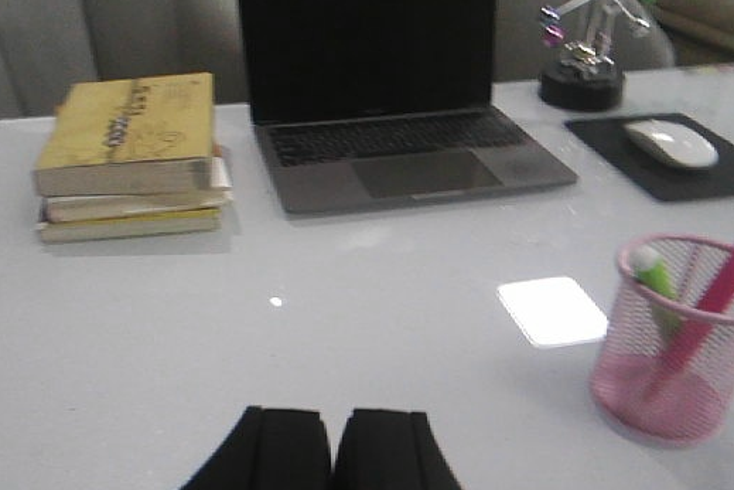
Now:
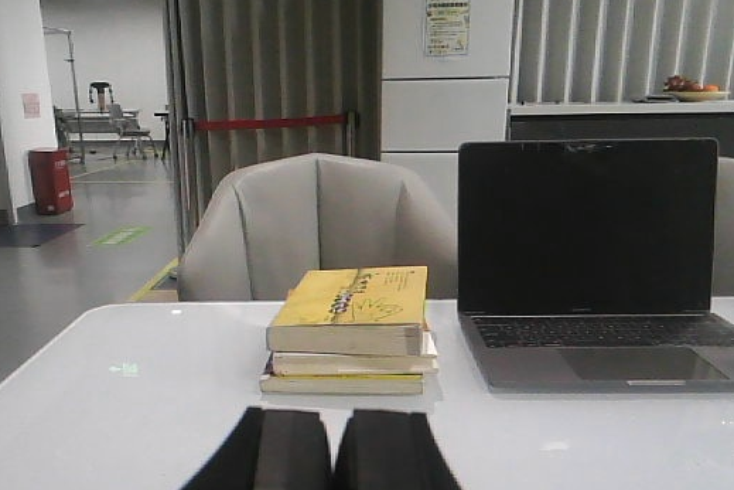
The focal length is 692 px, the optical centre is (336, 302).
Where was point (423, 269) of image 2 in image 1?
[207, 78]
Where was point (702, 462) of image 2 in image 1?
[475, 276]
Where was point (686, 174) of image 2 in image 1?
out of view
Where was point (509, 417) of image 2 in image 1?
[306, 246]
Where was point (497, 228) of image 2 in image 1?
[285, 26]
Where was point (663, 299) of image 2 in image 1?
[450, 96]
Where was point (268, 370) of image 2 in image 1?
[43, 217]
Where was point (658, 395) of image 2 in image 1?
[441, 207]
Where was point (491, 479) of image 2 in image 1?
[289, 320]
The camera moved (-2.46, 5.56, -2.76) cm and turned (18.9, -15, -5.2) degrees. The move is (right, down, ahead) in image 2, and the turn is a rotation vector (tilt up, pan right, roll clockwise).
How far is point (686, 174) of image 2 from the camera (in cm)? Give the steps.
Same point in image 1: out of view, so can't triangulate
Estimated depth ≈ 83.7 cm
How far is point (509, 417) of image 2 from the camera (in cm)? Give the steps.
Same point in image 1: (306, 246)
Lens distortion: small
Corrected for the turn = (306, 246) rotated by (-18.9, 15, 5.2) degrees = (488, 487)
Disparity in y = 487 - 417 = 70 px
Pixels from centre = 487 - 302 = 185 px
Depth = (focal length × move down - pixels from centre × move ahead) / disparity = (692 × 5.56 - 185 × (-2.76)) / 70 = (3847.52 - (-510.6)) / 70 = 4358.12 / 70 = 62.3 cm
